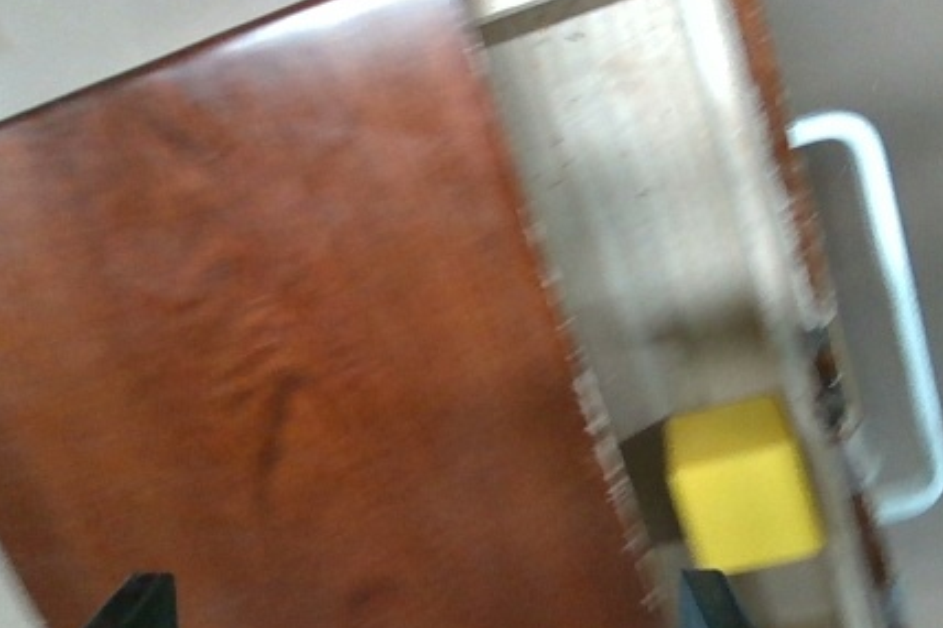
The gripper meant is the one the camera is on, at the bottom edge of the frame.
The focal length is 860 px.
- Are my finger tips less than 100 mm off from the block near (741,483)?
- Nope
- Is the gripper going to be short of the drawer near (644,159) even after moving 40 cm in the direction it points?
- Nope
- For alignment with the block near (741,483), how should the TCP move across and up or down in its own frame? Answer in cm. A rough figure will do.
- Aligning the claw with the block near (741,483) in the gripper frame takes 11 cm right and 3 cm down.
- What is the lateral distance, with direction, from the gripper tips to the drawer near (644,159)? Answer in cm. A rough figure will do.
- The lateral shift required before the jaws line up with the drawer near (644,159) is 7 cm right.
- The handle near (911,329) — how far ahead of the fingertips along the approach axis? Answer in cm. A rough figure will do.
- The handle near (911,329) lies ahead of the gripper tips, along the gripper axis, by 31 cm.
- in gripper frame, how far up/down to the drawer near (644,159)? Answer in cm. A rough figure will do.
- In gripper coordinates, the vertical correction needed to align with the drawer near (644,159) is 9 cm up.
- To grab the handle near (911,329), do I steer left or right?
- Relative to the end effector, the handle near (911,329) falls on the right.
